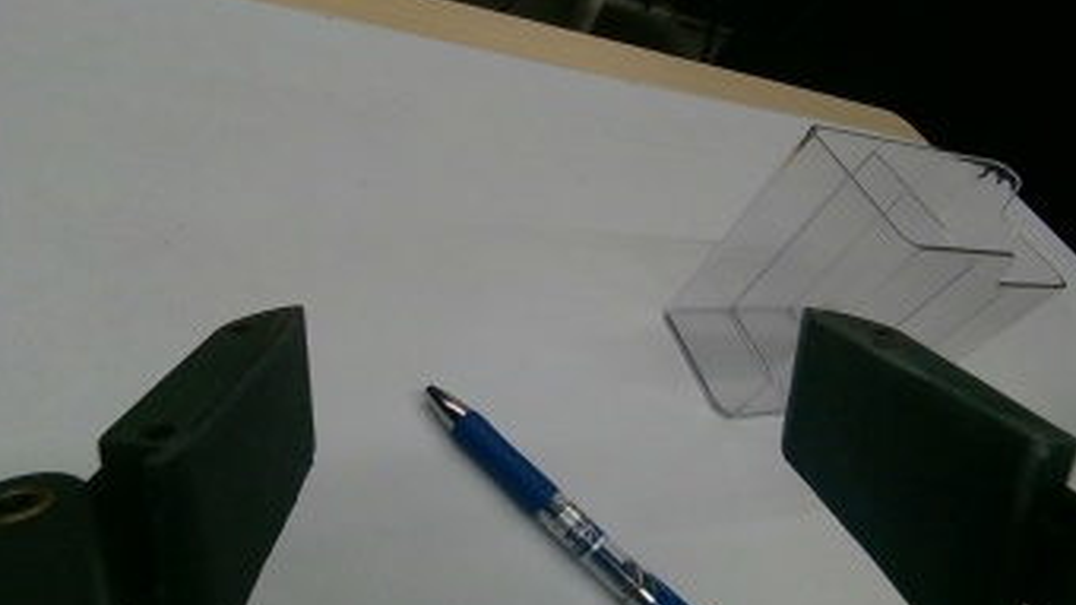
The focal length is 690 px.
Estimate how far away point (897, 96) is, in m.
1.18
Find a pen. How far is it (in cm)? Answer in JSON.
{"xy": [596, 546], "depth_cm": 21.2}
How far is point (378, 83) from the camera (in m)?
0.34
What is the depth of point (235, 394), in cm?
7.8
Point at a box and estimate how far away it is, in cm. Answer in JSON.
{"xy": [862, 264], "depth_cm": 23.2}
